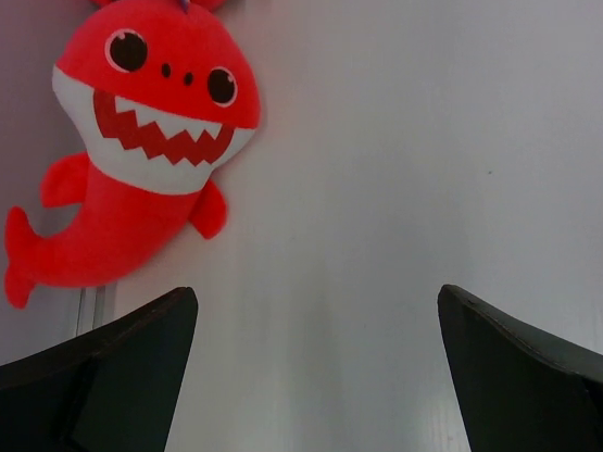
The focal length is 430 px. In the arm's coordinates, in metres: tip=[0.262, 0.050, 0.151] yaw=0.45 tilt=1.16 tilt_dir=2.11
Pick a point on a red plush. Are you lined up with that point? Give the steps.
Red plush: at (153, 84)
Going straight down, the gripper lands at: (358, 328)
Offset right in the image ≈ -0.100 m
Offset up in the image ≈ 0.128 m
Image right, in the arm's axes = (cos(yaw), sin(yaw)) = (cos(0.45), sin(0.45)) = (0.900, 0.435)
Image up, in the arm's axes = (-sin(yaw), cos(yaw)) = (-0.435, 0.900)
Move = offset right * image right + offset up * image up = -0.100 * (0.900, 0.435) + 0.128 * (-0.435, 0.900) = (-0.146, 0.072) m
New position = tip + move = (0.262, 0.050) + (-0.146, 0.072) = (0.116, 0.122) m
Distance to move = sqrt((-0.146)^2 + 0.072^2) = 0.163 m
Lined up (within 0.02 m)? 0.163 >= 0.02, so no
